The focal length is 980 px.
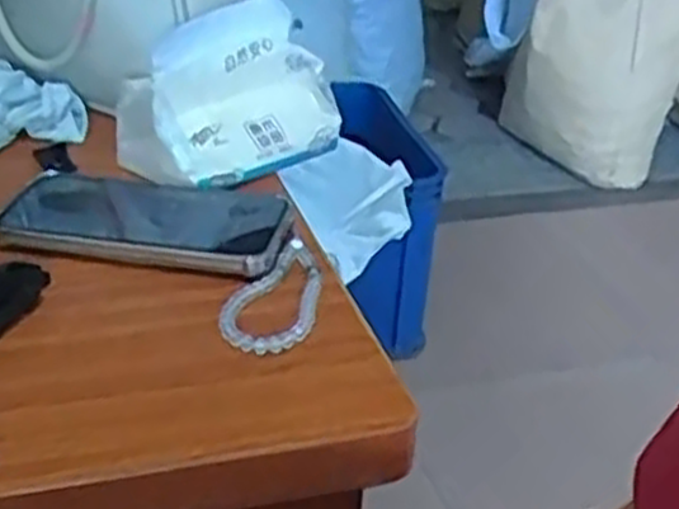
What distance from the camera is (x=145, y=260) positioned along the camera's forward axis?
54.7cm

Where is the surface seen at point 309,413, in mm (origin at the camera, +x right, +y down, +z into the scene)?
(-14, 72, 443)

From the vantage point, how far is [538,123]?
1.991 metres

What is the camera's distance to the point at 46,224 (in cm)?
57.3

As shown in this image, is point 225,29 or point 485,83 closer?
point 225,29

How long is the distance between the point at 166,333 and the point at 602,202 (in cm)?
158.7

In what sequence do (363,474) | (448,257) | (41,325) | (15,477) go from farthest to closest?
(448,257) → (41,325) → (363,474) → (15,477)

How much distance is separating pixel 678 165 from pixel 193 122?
5.416ft

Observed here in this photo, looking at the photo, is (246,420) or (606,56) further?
(606,56)

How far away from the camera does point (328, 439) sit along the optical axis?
0.434 meters

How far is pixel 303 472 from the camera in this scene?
438 mm

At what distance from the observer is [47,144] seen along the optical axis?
682 mm

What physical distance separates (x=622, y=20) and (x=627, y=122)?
194mm

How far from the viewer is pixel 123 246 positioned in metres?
0.549

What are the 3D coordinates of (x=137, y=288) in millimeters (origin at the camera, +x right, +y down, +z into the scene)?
(-110, 19, 530)

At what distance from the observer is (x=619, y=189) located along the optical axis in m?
2.020

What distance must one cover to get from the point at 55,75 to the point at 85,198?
0.479 ft

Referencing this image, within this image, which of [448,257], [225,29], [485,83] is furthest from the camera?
[485,83]

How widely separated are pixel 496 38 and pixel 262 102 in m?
1.575

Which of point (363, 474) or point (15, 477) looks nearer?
point (15, 477)

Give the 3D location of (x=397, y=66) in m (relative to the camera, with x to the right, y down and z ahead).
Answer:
(0.118, -0.385, 2.060)

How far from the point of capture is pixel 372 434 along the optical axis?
0.439 metres

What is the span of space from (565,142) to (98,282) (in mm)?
1543
